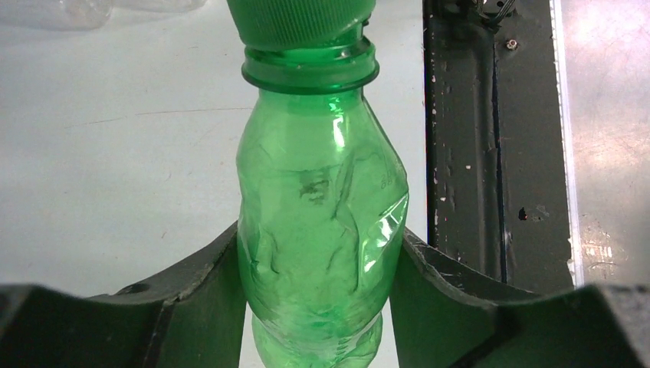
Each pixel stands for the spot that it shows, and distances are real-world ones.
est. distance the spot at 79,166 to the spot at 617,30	54 cm
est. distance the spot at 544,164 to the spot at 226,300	31 cm
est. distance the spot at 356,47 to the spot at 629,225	35 cm
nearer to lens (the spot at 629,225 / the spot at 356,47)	The spot at 356,47
